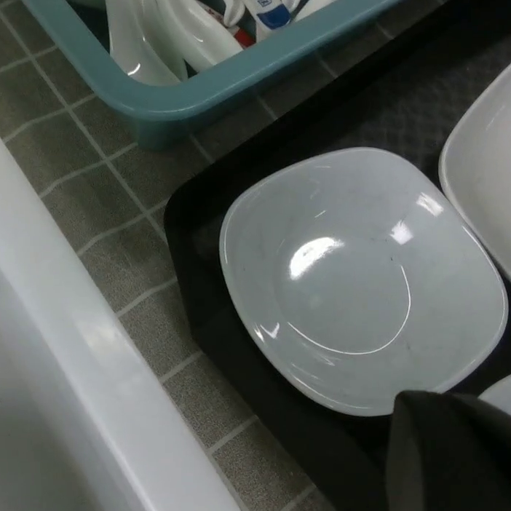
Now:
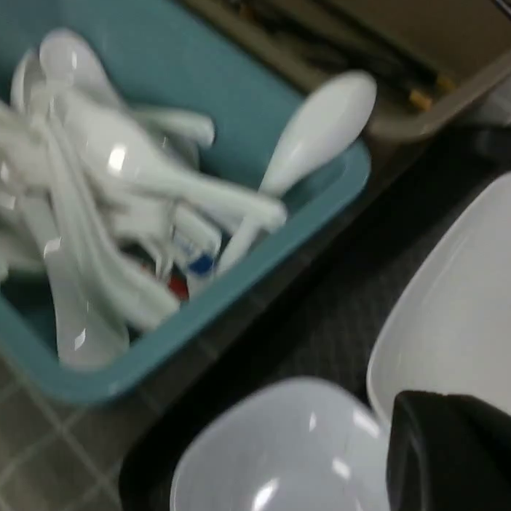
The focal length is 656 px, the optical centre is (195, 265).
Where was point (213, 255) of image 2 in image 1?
[291, 9]
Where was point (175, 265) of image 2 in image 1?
[247, 12]
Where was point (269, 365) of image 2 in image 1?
[332, 134]
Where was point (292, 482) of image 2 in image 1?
[339, 248]
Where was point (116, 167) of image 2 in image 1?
out of view
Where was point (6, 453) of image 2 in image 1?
[49, 173]
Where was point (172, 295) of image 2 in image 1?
[237, 43]
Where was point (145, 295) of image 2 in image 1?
[208, 38]
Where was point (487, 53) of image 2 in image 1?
out of view
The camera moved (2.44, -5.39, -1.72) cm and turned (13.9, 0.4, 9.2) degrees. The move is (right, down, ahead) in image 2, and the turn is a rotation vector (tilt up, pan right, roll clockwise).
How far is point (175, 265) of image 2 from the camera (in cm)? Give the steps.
Same point in image 1: (247, 12)
Lens distortion: small
Without the rotation = (247, 12) rotated by (-13.9, -0.4, -9.2) degrees = (213, 177)
Parallax in y = 177 - 265 = -88 px
Pixels from centre = 177 - 265 = -88 px
Depth = (focal length * move down - pixels from centre * move ahead) / parallax = (656 * (-5.39) - (-88) * (-1.72)) / (-88) = (-3535.84 - 151.36) / (-88) = -3687.2 / (-88) = 41.9 cm
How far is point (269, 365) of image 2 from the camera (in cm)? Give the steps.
Same point in image 1: (332, 134)
Lens distortion: small
Without the rotation = (332, 134) rotated by (-13.9, -0.4, -9.2) degrees = (315, 275)
Parallax in y = 275 - 365 = -90 px
Pixels from centre = 275 - 265 = 10 px
Depth = (focal length * move down - pixels from centre * move ahead) / parallax = (656 * (-5.39) - 10 * (-1.72)) / (-90) = (-3535.84 - (-17.2)) / (-90) = -3518.64 / (-90) = 39.1 cm
